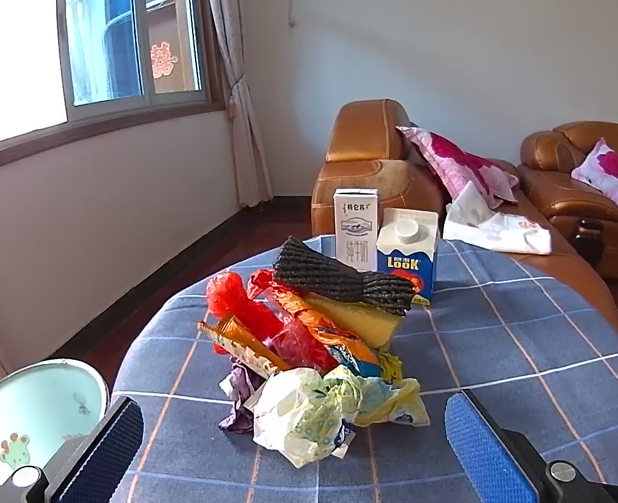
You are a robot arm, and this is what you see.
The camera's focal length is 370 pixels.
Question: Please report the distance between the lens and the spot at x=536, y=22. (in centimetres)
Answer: Roughly 191.6 cm from the viewpoint.

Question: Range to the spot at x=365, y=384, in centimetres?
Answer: 24.6 cm or so.

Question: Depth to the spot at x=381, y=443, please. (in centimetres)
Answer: I'd estimate 26.3 cm.

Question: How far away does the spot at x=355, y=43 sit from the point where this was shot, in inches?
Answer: Close to 92.2 in.

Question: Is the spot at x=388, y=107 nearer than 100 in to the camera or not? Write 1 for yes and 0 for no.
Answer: 1

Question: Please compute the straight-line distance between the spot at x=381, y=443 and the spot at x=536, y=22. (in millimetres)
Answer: 2908 mm or so.

